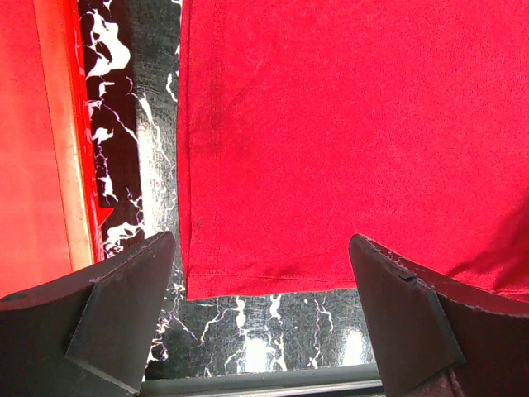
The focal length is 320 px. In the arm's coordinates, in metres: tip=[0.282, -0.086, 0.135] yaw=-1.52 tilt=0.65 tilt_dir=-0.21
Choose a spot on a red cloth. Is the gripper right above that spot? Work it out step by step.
Red cloth: pixel (336, 120)
Spot straight below the gripper: (234, 190)
Error right in the image ≈ 0.085 m
Error up in the image ≈ 0.058 m
Image right, in the arm's axes = (cos(yaw), sin(yaw)) = (cos(-1.52), sin(-1.52)) = (0.051, -0.999)
Image up, in the arm's axes = (-sin(yaw), cos(yaw)) = (0.999, 0.051)
Move = error right × image right + error up × image up = 0.085 × (0.051, -0.999) + 0.058 × (0.999, 0.051) = (0.062, -0.082) m
New position = tip + move = (0.282, -0.086) + (0.062, -0.082) = (0.344, -0.168) m
Distance to move = √(0.062² + (-0.082)²) = 0.103 m
Lined up (within 0.02 m)? 0.103 ≥ 0.02, so no
